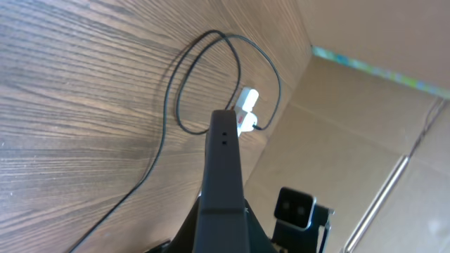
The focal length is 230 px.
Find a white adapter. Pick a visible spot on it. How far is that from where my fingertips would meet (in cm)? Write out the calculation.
Where the fingertips would meet: at (223, 207), depth ≈ 9.5 cm
White adapter: at (246, 118), depth ≈ 56.6 cm
Forward = object depth − fingertip depth = 56.6 − 9.5 = 47.1 cm
Right of the fingertips ≈ 5.2 cm
Down from the fingertips ≈ -5.5 cm
Straight-line distance = √(forward² + right² + down²) = √(47.1² + 5.2² + (-5.5)²) = 47.7 cm
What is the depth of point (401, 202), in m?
0.728
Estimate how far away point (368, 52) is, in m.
0.682
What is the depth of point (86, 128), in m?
0.302
